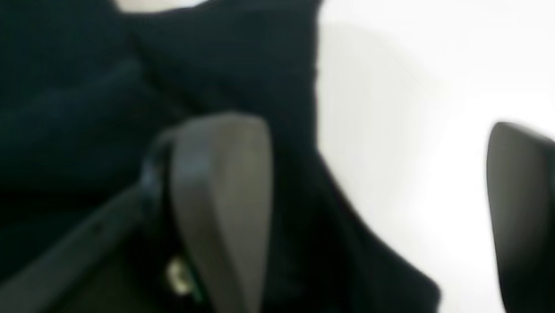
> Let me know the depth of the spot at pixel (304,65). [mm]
Approximately 191 mm.
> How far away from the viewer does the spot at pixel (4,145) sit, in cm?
The depth is 16.8 cm.
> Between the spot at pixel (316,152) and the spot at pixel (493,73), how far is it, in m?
0.080 m
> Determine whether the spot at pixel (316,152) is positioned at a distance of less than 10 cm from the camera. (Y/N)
N.
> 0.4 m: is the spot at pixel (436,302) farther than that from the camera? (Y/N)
N.
